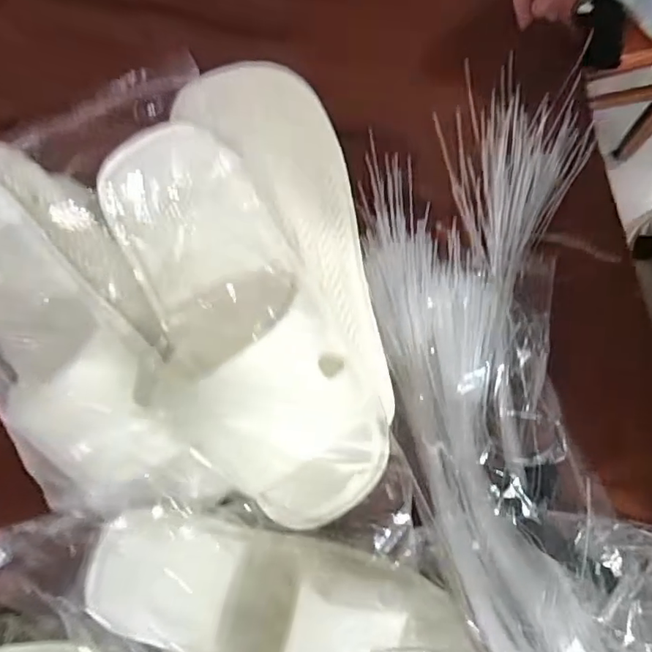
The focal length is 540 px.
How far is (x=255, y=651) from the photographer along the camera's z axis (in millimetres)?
371

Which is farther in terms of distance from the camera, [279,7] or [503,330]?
[279,7]

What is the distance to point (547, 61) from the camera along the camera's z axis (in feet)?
1.45

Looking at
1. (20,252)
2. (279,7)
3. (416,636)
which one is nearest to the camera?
(416,636)

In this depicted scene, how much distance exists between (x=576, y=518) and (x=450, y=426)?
0.11 meters

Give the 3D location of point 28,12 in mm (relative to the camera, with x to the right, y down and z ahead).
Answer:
(-250, -266, 502)

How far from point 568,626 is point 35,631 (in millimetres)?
358

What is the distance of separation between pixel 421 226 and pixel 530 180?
94mm

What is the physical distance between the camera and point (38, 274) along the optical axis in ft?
1.26

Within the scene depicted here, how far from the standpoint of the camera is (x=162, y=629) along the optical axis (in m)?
0.38

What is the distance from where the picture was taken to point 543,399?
37.4 cm

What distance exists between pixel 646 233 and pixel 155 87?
0.47 metres

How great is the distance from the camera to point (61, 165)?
38.4 centimetres

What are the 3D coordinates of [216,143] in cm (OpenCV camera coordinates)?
(-6.8, -11.7, 36.3)

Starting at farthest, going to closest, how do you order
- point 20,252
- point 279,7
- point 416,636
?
point 279,7
point 20,252
point 416,636

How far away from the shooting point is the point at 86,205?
1.232 feet

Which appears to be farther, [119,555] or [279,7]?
[279,7]

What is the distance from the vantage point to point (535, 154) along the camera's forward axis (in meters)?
0.41

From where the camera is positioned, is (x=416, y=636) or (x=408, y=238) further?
(x=408, y=238)

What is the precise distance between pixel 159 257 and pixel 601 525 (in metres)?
0.35

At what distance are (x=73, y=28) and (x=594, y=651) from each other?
622 mm

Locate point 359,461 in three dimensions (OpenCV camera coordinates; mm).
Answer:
(23, 86, 343)

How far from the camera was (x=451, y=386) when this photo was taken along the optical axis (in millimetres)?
376
